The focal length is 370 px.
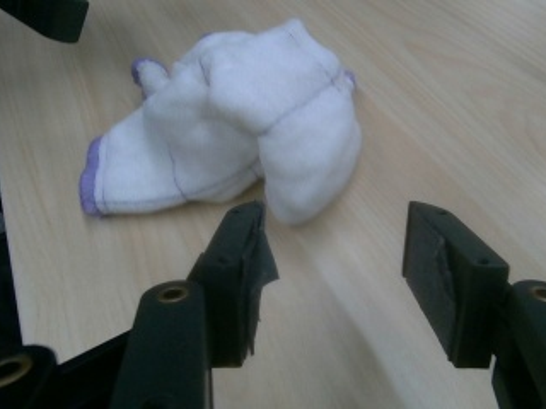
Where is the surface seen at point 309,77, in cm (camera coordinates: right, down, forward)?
(1.5, -5.0, 14.6)

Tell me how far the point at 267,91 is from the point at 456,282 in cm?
9.5

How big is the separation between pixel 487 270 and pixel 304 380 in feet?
0.277

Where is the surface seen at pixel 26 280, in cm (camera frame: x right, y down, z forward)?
(-10.0, 3.1, 15.8)

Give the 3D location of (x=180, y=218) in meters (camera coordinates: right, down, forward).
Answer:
(-0.041, 0.006, 0.170)

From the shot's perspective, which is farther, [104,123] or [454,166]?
[104,123]

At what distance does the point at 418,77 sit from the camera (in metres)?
0.215

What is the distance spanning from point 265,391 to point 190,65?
4.87 inches

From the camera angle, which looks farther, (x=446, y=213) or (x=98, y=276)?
(x=98, y=276)

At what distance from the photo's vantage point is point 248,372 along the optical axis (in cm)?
13.2

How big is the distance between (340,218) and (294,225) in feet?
0.068

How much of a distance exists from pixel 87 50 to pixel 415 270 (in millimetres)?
246

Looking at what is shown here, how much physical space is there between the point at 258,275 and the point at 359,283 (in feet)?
0.250

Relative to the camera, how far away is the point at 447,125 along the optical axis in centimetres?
19.2

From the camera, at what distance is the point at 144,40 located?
0.815 feet

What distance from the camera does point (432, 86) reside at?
209 mm

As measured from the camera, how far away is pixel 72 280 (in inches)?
6.17

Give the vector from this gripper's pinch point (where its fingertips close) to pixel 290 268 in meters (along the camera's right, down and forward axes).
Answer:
(-0.010, 0.020, 0.041)

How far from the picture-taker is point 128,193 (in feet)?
0.546

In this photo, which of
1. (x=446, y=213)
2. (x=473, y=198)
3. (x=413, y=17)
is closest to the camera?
(x=446, y=213)

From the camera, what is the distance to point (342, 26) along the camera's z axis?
0.247m

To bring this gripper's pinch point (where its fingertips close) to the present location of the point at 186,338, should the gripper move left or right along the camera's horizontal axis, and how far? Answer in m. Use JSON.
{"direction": "left", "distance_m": 0.030}

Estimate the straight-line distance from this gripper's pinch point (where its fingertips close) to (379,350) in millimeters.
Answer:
55

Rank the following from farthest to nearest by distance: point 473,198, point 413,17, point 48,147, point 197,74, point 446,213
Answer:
point 413,17 > point 48,147 > point 473,198 > point 197,74 > point 446,213

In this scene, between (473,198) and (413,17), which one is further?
(413,17)

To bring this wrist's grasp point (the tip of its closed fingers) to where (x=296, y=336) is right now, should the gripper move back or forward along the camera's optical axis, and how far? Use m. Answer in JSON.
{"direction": "forward", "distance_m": 0.026}

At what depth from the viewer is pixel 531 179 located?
16.8 cm
